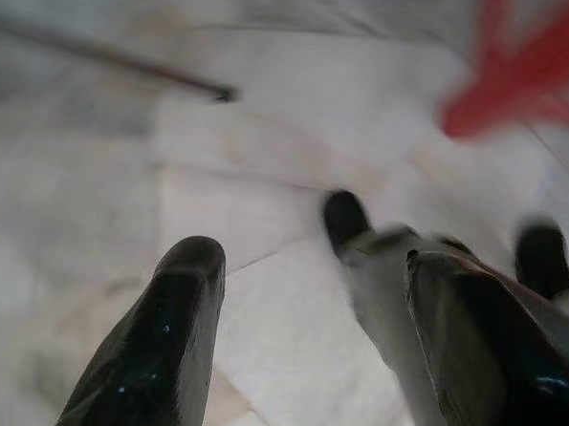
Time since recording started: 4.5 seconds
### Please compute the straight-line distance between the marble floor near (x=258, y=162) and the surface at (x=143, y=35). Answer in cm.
Approx. 37.3 cm.

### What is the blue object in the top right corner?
The object in the top right corner is red, not blue, and it's too blurry to say for sure what it is.

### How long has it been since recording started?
It has been 4.5 seconds since recording started.

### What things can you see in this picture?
I can see two dark gripper fingers, a pale tiled floor, a blurry red object, a thin dark rod, and what looks like a person's legs with dark shoes.

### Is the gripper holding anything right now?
No, the gripper's fingers are apart with nothing held between them.

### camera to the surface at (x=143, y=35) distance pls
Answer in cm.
Approx. 76.1 cm.

